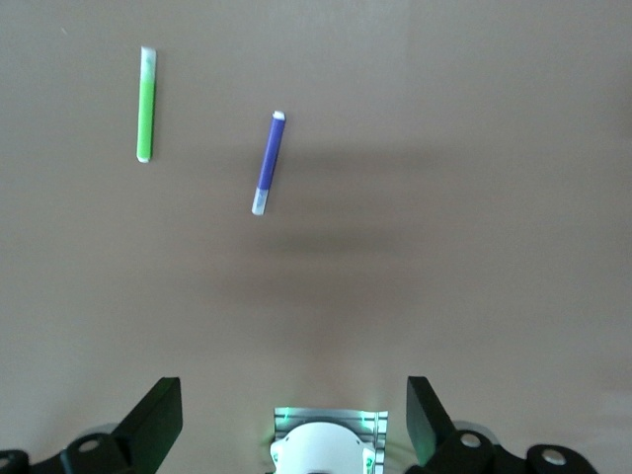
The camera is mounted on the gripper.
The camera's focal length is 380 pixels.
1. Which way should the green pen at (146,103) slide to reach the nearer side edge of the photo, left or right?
left
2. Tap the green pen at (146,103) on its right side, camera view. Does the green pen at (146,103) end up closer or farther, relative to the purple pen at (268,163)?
farther
